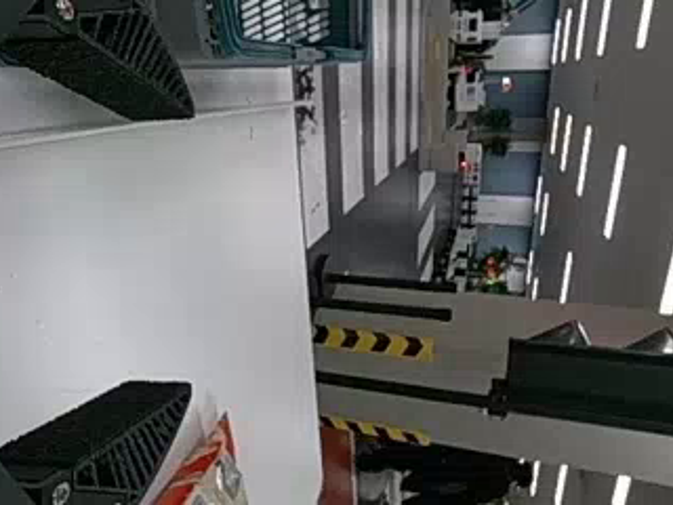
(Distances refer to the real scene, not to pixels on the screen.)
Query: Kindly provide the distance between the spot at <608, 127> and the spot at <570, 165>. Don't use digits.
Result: nine feet
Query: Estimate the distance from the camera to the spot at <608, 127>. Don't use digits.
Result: twenty-one feet
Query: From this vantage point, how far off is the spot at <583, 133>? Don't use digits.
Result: twenty-seven feet
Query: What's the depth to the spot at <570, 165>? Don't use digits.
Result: thirty feet
